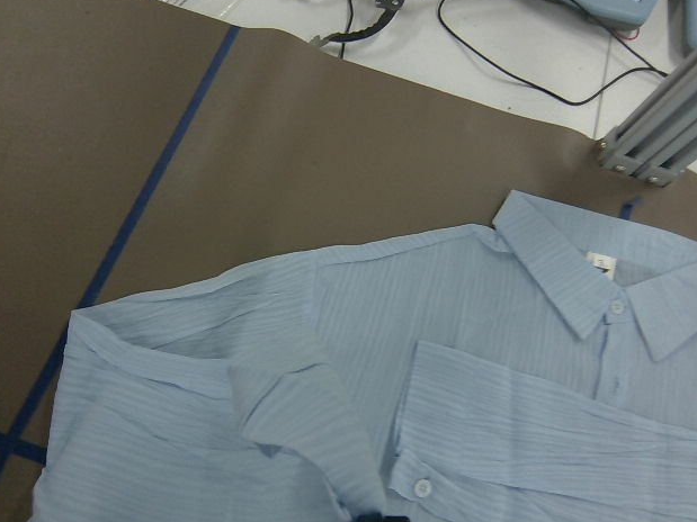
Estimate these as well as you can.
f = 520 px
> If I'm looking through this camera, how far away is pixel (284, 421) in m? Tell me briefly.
Around 0.288 m.
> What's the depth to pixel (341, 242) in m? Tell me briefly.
The camera is 0.435 m from pixel (341, 242).
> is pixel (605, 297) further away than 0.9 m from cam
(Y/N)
N
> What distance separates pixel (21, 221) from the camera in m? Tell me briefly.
0.413 m, roughly.
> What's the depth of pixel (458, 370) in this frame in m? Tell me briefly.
Pixel (458, 370) sits about 0.403 m away.
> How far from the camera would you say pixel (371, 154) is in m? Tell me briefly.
Maybe 0.469 m.
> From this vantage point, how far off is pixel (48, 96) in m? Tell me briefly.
About 0.457 m.
